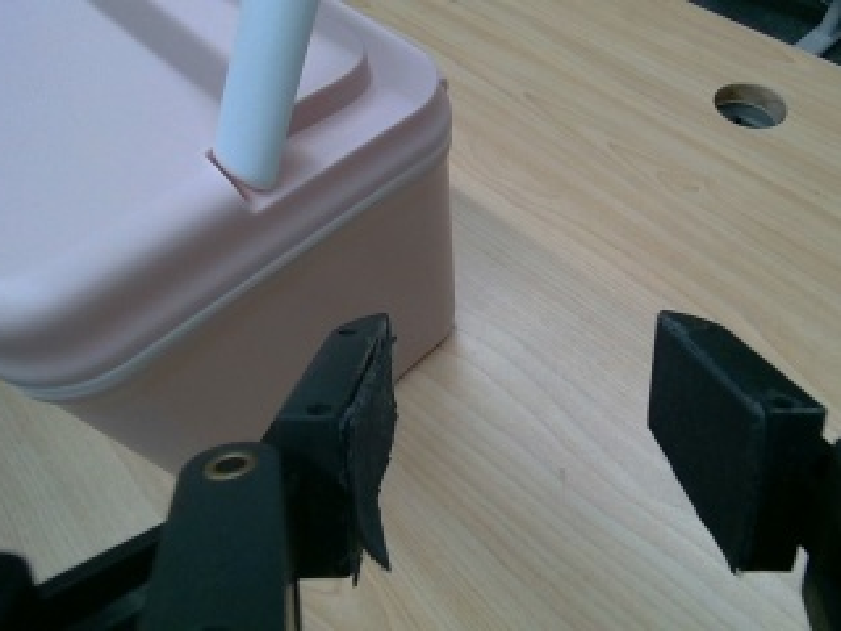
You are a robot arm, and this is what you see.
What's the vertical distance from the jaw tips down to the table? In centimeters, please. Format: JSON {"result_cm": 16.5}
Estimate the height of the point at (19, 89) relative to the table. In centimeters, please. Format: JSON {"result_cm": 15.8}
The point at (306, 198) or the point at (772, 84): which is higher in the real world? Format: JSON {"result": "point at (306, 198)"}
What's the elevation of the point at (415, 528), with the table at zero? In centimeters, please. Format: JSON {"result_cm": 0.0}
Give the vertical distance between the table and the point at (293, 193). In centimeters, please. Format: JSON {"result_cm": 14.7}
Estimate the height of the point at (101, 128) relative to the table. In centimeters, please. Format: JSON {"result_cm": 15.7}
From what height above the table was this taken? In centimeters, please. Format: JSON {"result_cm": 26.3}
